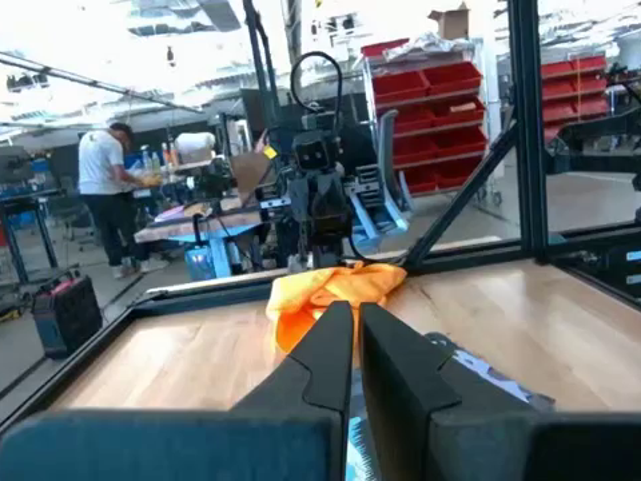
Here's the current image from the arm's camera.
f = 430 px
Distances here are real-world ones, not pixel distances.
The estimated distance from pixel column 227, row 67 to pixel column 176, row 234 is 3321 mm.
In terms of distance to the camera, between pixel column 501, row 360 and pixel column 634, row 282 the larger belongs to pixel column 634, row 282.
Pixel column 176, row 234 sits 2285 mm from the camera.
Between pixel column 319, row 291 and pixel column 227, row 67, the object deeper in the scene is pixel column 227, row 67.
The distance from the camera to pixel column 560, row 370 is 436 mm.
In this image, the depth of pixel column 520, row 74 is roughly 686 mm.
